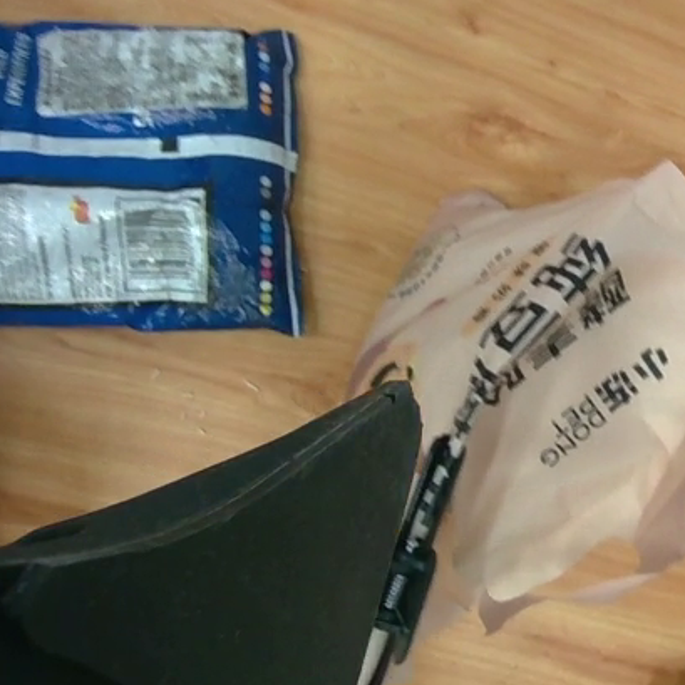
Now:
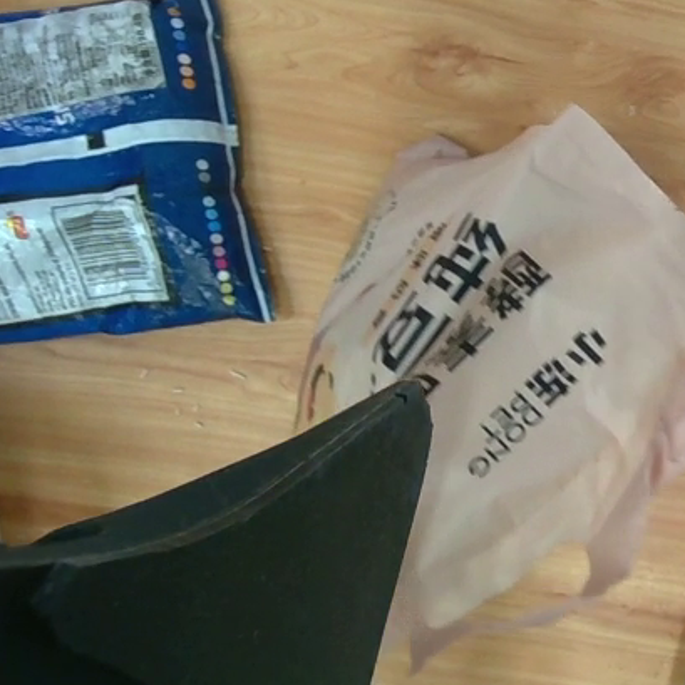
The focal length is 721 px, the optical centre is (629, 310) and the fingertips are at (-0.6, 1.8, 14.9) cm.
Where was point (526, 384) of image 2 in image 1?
[595, 389]
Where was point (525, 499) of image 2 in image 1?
[583, 492]
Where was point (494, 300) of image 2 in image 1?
[585, 310]
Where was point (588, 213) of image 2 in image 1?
[669, 249]
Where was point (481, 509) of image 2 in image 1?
[548, 496]
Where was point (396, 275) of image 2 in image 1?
[489, 284]
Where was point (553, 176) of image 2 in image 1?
[648, 213]
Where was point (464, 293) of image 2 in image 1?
[573, 296]
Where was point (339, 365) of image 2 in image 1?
[425, 356]
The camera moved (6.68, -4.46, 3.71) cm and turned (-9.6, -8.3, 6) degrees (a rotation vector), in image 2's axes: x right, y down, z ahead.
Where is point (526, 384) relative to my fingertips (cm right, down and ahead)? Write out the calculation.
Match in image 1: (595, 389)
Lens distortion: small
Corrected for the turn = (595, 389) rotated by (9.6, 8.3, -6) degrees = (702, 266)
Disparity in x = 702 − 526 = 176 px
Pixels from centre = 702 − 629 = 73 px
Depth = (focal length × move right − pixels from centre × move ahead) / disparity = (721 × 6.68 − 73 × 3.71) / 176 = (4816.28 − 270.83) / 176 = 4545.45 / 176 = 25.8 cm
Right of the camera = (x − centre x) × depth / focal length = (526 − 629) × 25.8 / 721 = -3.7 cm
Down from the camera = (y − centre y) × depth / focal length = (384 − 310) × 25.8 / 721 = 2.6 cm
Offset = (right, down, depth) − fingertips = (-3.7, 2.6, 25.8) − (-0.6, 1.8, 14.9) = (-3.1, 0.8, 10.9) cm
Between the fingers? no
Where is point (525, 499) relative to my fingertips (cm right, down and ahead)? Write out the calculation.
Match in image 1: (583, 492)
Lens distortion: small
Corrected for the turn = (583, 492) rotated by (9.6, 8.3, -6) degrees = (700, 366)
Disparity in x = 700 − 525 = 175 px
Pixels from centre = 700 − 629 = 71 px
Depth = (focal length × move right − pixels from centre × move ahead) / disparity = (721 × 6.68 − 71 × 3.71) / 175 = (4816.28 − 263.41) / 175 = 4552.87 / 175 = 26.0 cm
Right of the camera = (x − centre x) × depth / focal length = (525 − 629) × 26.0 / 721 = -3.8 cm
Down from the camera = (y − centre y) × depth / focal length = (499 − 310) × 26.0 / 721 = 6.8 cm
Offset = (right, down, depth) − fingertips = (-3.8, 6.8, 26.0) − (-0.6, 1.8, 14.9) = (-3.2, 5.0, 11.1) cm
Between the fingers? no
